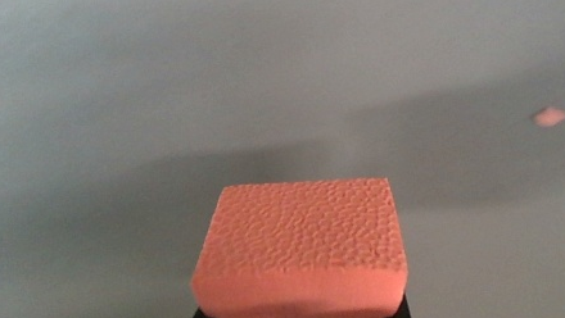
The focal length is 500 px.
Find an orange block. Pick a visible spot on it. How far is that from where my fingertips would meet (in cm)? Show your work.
Where the fingertips would meet: at (307, 303), depth ≈ 16.4 cm
Orange block: at (301, 275), depth ≈ 13.0 cm
Forward = object depth - fingertip depth = 13.0 - 16.4 = -3.4 cm
Right of the fingertips ≈ 0.1 cm
Down from the fingertips ≈ -2.0 cm
Distance = sqrt(forward^2 + right^2 + down^2) = sqrt((-3.4)^2 + 0.1^2 + (-2.0)^2) = 3.9 cm
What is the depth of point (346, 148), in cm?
27.6
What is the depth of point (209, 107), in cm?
26.7
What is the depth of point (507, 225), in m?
0.29
